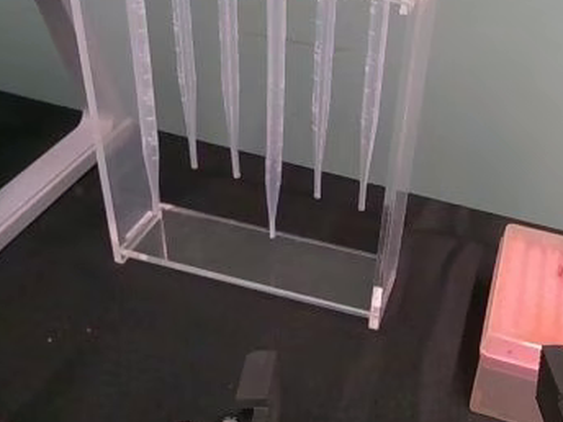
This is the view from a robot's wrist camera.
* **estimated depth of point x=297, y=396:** 29 centimeters
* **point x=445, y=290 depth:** 33 centimeters
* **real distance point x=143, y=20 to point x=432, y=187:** 51 centimeters
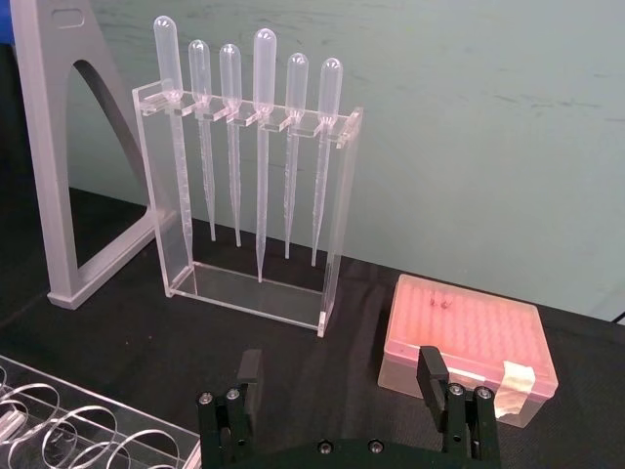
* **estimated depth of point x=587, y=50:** 47 centimeters
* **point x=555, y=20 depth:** 47 centimeters
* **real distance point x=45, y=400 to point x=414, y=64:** 56 centimeters
